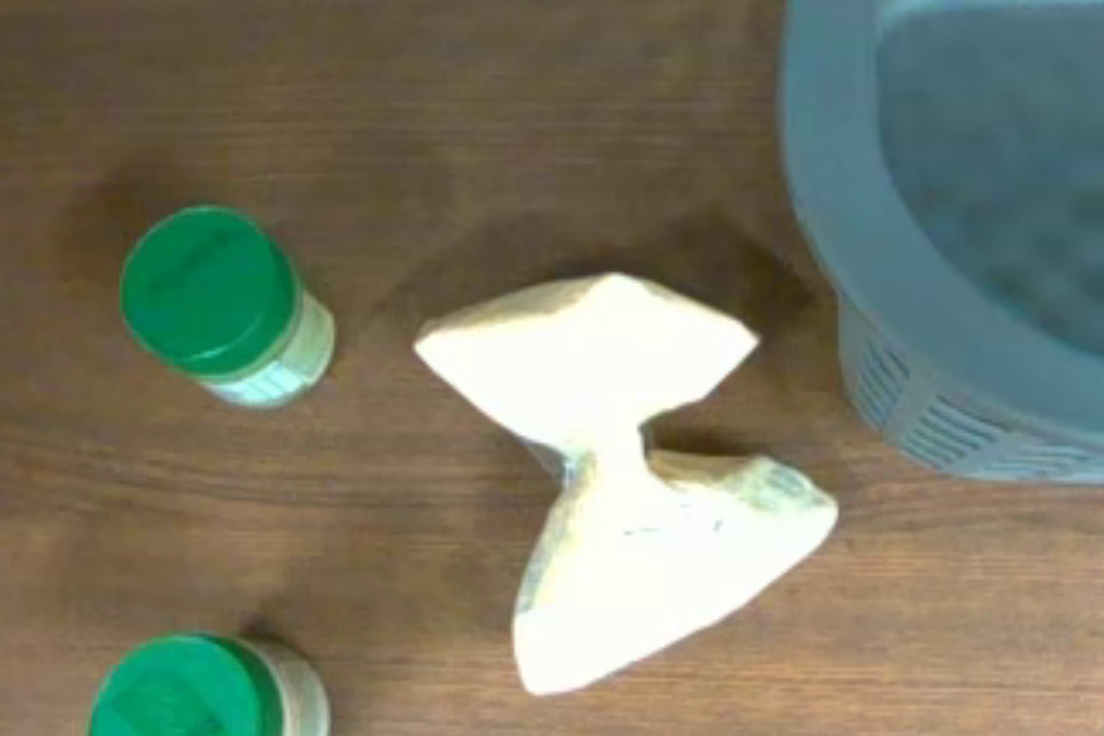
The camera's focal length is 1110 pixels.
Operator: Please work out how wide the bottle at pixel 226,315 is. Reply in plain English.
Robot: It's about 0.062 metres across.
